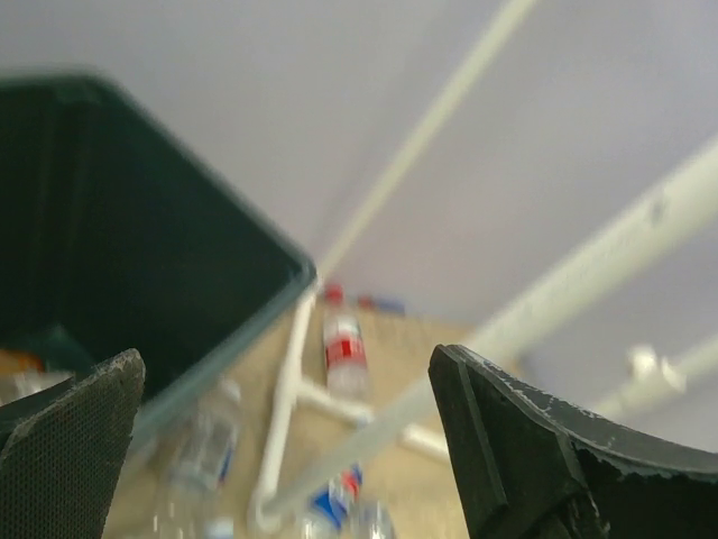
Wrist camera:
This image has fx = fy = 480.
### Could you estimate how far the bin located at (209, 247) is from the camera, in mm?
400 mm

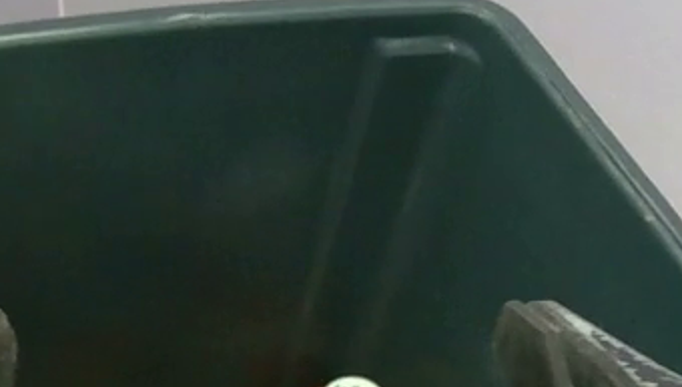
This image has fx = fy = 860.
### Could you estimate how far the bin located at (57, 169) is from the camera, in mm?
295 mm

